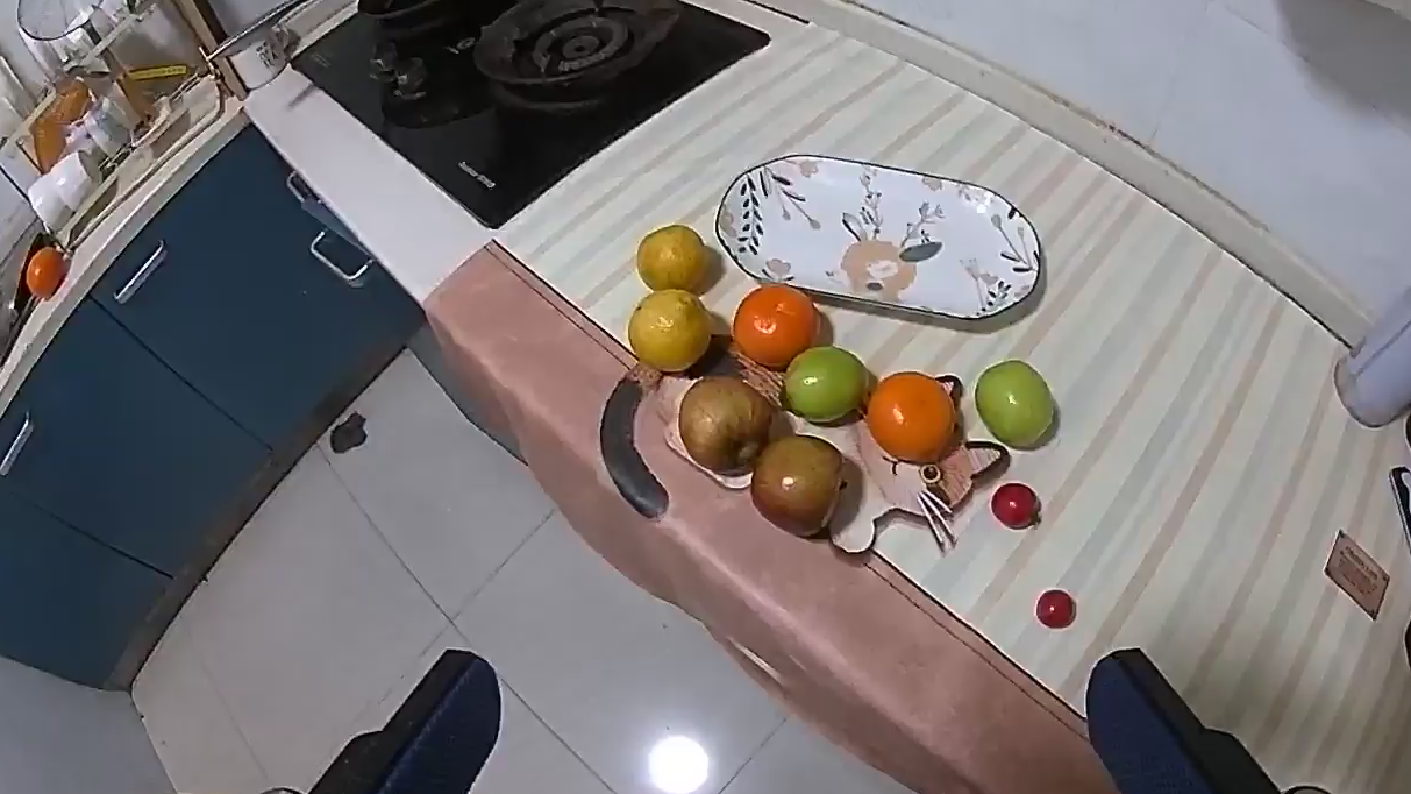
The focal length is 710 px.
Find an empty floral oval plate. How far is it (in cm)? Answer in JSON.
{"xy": [881, 243], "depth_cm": 60.2}
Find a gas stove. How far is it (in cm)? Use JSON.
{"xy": [532, 86], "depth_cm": 71.1}
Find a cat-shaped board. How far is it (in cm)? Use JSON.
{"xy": [910, 500], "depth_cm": 50.8}
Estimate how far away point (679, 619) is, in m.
1.255
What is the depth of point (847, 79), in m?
0.717
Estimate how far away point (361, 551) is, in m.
1.308
